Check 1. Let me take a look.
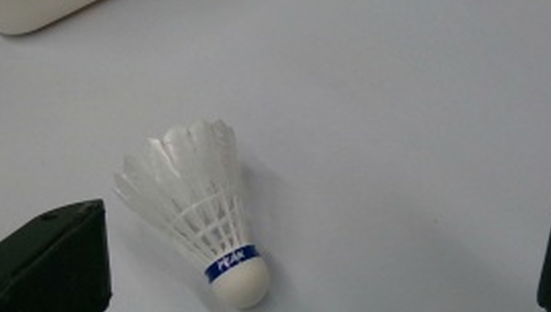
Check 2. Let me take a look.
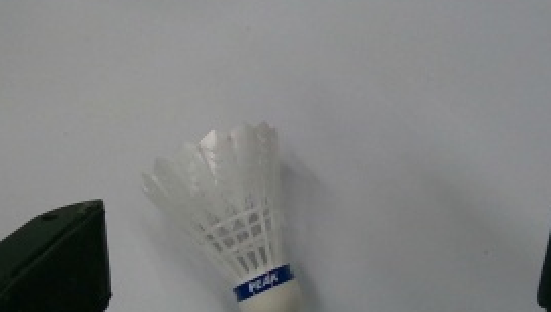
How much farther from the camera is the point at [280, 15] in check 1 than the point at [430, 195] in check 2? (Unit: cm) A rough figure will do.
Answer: 13 cm.
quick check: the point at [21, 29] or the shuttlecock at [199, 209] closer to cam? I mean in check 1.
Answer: The shuttlecock at [199, 209].
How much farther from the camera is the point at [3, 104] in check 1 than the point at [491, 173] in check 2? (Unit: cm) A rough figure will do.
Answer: 9 cm.
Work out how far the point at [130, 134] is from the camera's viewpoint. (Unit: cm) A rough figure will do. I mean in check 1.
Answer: 27 cm.
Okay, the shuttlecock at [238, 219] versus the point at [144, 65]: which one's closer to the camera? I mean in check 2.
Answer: The shuttlecock at [238, 219].
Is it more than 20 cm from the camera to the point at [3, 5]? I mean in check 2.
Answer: Yes.
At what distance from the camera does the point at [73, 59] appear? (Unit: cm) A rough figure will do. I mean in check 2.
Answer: 28 cm.
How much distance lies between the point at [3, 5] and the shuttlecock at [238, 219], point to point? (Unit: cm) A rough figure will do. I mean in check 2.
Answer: 26 cm.
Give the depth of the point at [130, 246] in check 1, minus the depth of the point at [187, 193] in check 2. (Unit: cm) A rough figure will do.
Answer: 5 cm.
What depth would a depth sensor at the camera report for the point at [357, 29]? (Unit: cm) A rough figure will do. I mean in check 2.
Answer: 28 cm.
